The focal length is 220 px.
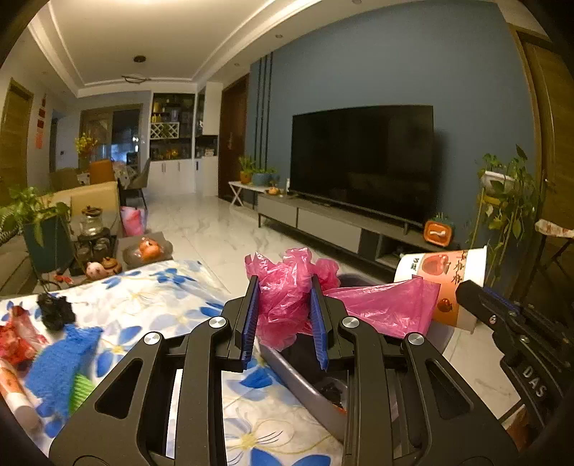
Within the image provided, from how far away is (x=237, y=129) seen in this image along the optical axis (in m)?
3.470

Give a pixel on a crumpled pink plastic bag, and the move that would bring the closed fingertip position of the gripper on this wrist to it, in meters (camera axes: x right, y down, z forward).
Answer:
(283, 286), offset (-0.001, -0.007, -0.028)

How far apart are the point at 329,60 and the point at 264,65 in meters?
1.330

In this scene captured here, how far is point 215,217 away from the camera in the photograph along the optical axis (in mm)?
2881

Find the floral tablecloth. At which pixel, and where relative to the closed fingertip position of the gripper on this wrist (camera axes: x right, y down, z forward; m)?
(150, 294), offset (-0.225, 0.075, 0.174)

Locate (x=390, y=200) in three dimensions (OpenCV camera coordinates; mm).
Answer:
(754, -200, 1439)

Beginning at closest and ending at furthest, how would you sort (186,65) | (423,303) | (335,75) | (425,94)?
(423,303) → (425,94) → (335,75) → (186,65)

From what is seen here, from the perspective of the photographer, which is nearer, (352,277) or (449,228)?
(352,277)

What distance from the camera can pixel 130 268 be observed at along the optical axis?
61.9cm

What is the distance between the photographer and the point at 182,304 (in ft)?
1.006

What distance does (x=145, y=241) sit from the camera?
0.748 m

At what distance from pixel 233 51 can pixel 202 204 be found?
260.8 cm

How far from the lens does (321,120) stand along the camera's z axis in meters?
1.795

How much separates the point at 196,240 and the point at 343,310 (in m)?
2.177

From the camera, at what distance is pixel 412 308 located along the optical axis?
0.299 ft

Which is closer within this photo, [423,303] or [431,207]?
[423,303]

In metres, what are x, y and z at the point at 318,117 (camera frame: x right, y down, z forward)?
(0.309, -1.023, 1.818)

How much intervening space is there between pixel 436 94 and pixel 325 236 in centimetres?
141.3

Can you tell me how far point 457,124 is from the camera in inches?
39.40
